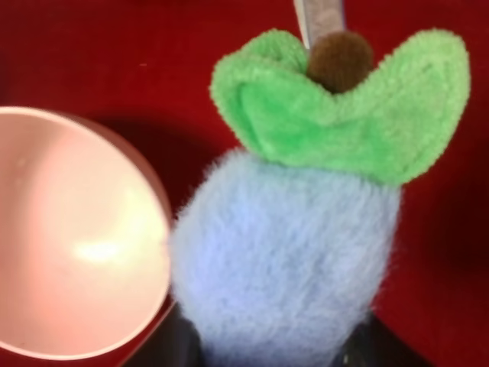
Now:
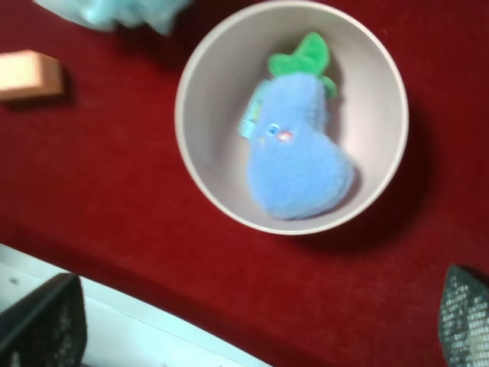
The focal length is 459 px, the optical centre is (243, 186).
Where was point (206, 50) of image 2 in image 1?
out of view
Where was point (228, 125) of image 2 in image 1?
[13, 227]
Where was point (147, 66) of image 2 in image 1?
out of view
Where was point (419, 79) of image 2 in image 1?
[210, 118]
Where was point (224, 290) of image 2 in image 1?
out of view
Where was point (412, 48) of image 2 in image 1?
[190, 84]
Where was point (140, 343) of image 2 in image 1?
out of view
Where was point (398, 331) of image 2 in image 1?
out of view
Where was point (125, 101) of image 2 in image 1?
out of view
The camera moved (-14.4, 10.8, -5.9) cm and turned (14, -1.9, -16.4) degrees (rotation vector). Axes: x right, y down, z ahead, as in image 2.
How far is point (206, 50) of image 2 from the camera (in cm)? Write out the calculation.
Same point in image 1: out of view, so can't triangulate
Estimated depth: about 31.0 cm
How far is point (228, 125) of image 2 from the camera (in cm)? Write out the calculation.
Same point in image 1: (13, 227)
Lens distortion: small
Corrected for the turn = (13, 227) rotated by (-14, 1.9, 16.4) degrees = (6, 274)
Parallax in x = 6 - 228 = -222 px
Pixels from centre = 6 - 243 = -237 px
Depth = (focal length * move right - pixels from centre * move ahead) / parallax = (459 * (-14.4) - (-237) * (-5.9)) / (-222) = (-6609.6 - 1398.3) / (-222) = -8007.9 / (-222) = 36.1 cm
